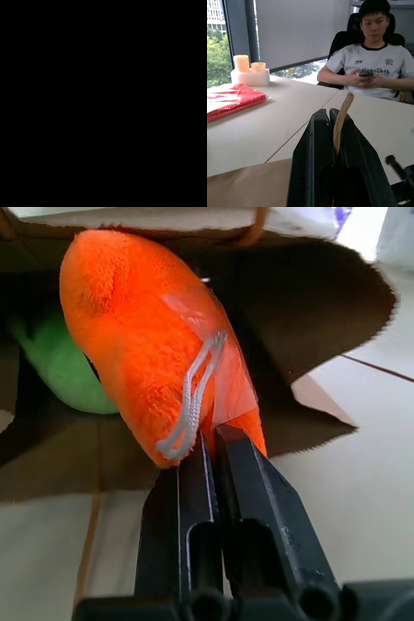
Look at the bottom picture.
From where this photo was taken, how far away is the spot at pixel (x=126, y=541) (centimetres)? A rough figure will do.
Around 16 cm.
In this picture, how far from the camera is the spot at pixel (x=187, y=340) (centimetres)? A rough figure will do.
Around 9 cm.
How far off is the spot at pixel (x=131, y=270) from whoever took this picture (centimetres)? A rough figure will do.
Around 10 cm.
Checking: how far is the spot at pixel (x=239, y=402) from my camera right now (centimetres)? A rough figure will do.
Around 10 cm.
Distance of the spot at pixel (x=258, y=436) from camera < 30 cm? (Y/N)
Y.
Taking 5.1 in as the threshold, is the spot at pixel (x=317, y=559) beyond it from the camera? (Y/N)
N.
